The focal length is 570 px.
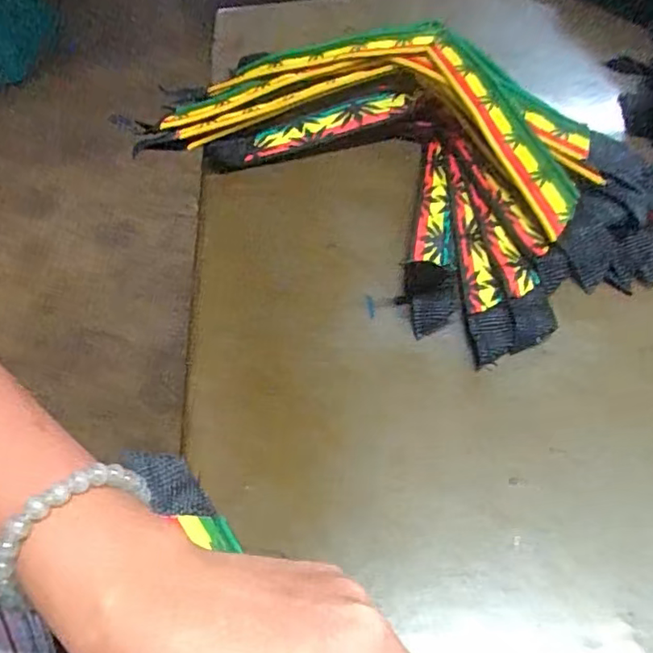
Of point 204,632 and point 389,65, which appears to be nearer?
point 204,632

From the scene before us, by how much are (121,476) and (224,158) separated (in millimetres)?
271

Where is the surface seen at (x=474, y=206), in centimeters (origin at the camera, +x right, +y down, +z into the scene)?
(9.5, -7.7, 36.6)

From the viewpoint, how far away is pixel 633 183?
348 mm

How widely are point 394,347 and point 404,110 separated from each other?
199 mm

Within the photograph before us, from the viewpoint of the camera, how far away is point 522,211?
0.349 meters

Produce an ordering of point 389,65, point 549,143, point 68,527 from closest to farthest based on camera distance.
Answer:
point 68,527, point 549,143, point 389,65

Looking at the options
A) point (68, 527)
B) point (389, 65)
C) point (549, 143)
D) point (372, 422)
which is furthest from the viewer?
point (389, 65)

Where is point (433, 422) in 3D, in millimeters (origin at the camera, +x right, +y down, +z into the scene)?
(54, 48, 286)

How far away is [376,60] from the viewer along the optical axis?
16.31 inches

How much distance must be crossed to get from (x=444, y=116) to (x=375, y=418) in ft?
0.775

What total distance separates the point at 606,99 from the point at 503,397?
304 millimetres

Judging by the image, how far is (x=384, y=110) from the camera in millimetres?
419

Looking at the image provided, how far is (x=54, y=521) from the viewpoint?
194mm

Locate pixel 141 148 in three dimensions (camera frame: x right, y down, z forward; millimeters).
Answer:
(-137, -132, 428)

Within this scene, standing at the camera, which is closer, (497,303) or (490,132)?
(497,303)

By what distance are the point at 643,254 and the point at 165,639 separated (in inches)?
12.47

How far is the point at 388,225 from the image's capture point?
0.368 metres

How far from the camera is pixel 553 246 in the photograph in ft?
1.084

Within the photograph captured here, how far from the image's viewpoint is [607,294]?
1.066 feet

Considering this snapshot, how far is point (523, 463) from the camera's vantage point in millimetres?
269

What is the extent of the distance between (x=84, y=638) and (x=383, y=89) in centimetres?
38.0

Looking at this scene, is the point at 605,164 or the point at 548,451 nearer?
the point at 548,451
